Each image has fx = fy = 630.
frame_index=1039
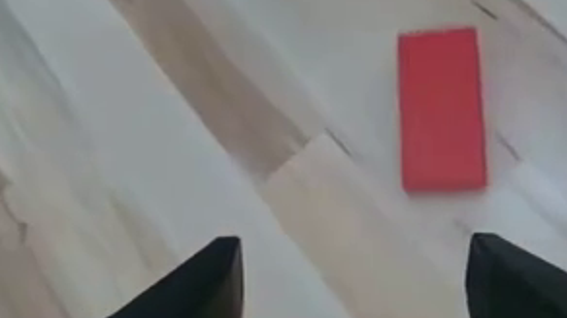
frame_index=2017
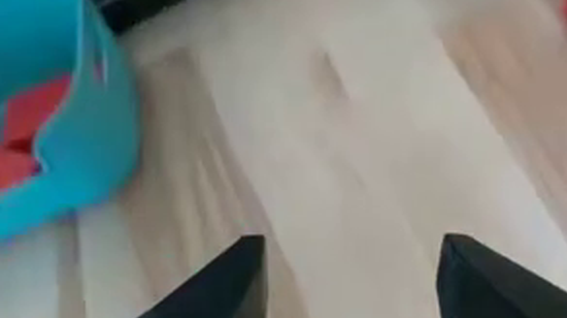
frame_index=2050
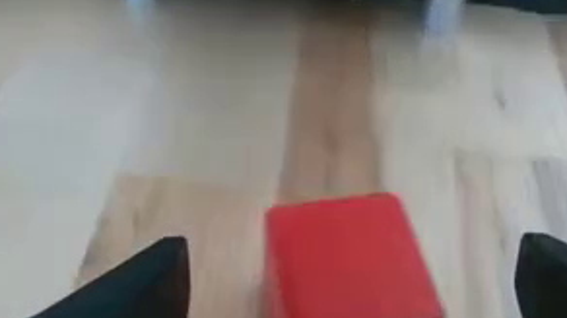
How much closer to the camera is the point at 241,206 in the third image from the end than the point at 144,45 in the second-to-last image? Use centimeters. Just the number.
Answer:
7.4
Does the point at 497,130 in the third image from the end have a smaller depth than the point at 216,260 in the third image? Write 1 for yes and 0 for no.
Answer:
0
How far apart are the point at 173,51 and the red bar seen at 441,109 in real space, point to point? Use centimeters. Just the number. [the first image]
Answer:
12.8
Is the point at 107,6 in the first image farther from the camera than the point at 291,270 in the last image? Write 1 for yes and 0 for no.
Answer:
1
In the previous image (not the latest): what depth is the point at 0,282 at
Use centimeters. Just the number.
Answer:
28.7
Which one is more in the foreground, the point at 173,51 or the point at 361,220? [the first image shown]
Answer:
point at 361,220
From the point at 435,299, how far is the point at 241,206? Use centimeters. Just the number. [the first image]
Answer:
8.6
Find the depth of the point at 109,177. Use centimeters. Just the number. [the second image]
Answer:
27.8
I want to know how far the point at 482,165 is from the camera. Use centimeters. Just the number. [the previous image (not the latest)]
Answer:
22.1
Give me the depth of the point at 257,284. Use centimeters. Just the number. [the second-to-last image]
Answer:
8.6
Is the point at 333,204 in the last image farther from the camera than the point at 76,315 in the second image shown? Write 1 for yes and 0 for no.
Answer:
0
